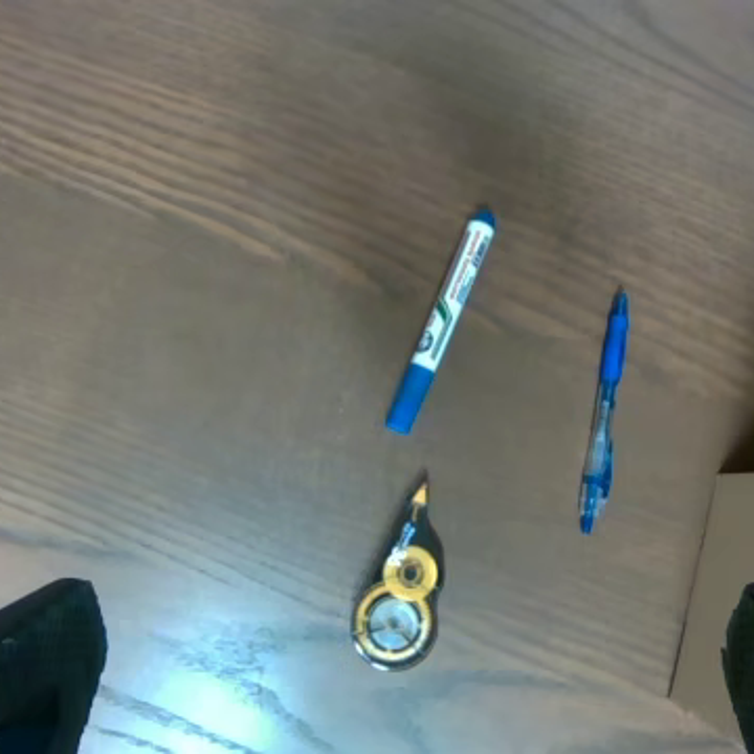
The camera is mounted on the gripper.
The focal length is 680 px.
Prompt: how far ahead along the gripper direction is the blue pen at x=597, y=478
Response: 0.256 meters

Prompt: how far ahead along the gripper direction is the blue cap at x=415, y=384
Response: 0.271 meters

Prompt: how far ahead along the gripper direction is the blue marker at x=480, y=229
Response: 0.326 meters

Prompt: how much left or right till im lined up with the blue marker at x=480, y=229
Response: right by 0.041 meters

Prompt: Sideways move to line up with the blue cap at x=415, y=384, please.
Response: right by 0.004 meters

Prompt: Please say if the blue pen at x=597, y=478 is on the left or right of the tool.
Response: right

